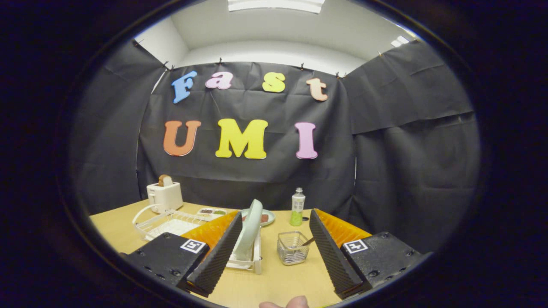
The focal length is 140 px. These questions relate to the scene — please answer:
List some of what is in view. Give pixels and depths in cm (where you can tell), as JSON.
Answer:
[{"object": "small bottle", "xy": [297, 207], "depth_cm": 57.7}, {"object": "larger white wire rack", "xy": [165, 222]}, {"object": "basket", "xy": [293, 248]}, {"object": "white toaster", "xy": [164, 196], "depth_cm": 45.6}, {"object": "plate", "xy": [249, 231]}, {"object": "dish rack", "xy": [257, 256]}]

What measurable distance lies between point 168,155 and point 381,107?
1610 millimetres

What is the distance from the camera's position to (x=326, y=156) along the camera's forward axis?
100.9 centimetres

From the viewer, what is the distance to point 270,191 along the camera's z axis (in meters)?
0.919

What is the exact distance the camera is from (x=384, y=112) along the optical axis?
2.273 ft

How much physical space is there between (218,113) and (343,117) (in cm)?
101.4

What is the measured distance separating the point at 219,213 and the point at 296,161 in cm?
62.9

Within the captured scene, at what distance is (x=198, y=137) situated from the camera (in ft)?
2.832

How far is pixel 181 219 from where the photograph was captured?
0.444 m

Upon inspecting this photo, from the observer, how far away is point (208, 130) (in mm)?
886

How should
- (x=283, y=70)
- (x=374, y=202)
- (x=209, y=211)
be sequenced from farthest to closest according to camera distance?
(x=283, y=70)
(x=374, y=202)
(x=209, y=211)

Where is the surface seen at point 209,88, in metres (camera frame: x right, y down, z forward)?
(-0.555, -0.642, 0.890)

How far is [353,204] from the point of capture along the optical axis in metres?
0.941

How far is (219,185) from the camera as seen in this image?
0.865m

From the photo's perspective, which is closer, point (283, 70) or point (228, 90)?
point (228, 90)

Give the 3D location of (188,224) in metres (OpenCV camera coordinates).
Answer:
(-0.382, 0.329, 0.422)

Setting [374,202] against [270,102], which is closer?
[374,202]

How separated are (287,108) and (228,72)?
0.650 metres
